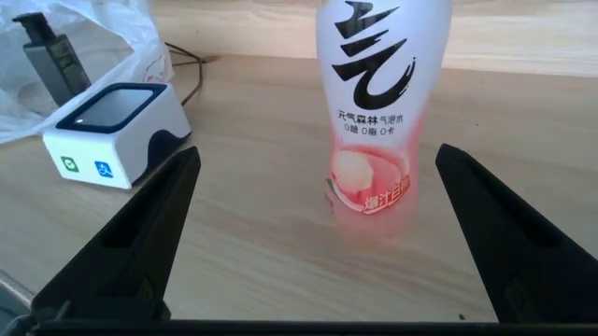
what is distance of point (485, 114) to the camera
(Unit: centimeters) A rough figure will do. 34 centimeters
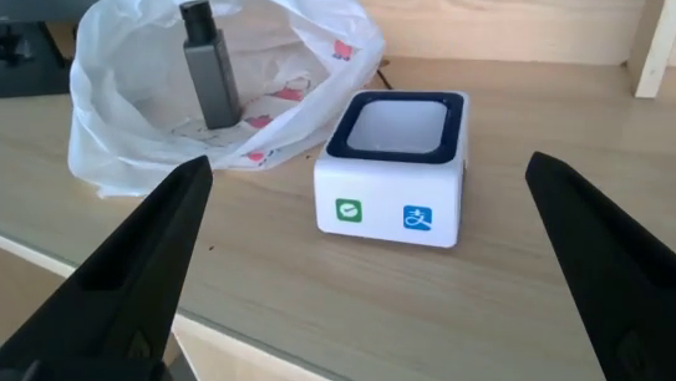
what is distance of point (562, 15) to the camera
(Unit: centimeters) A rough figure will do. 50 centimeters
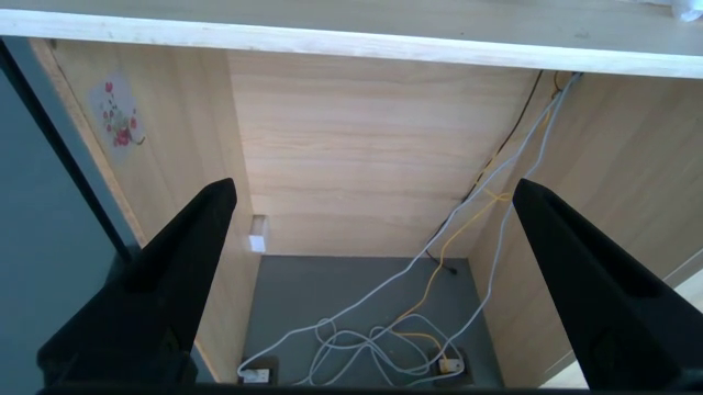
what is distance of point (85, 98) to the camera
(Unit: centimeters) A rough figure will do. 29 centimeters
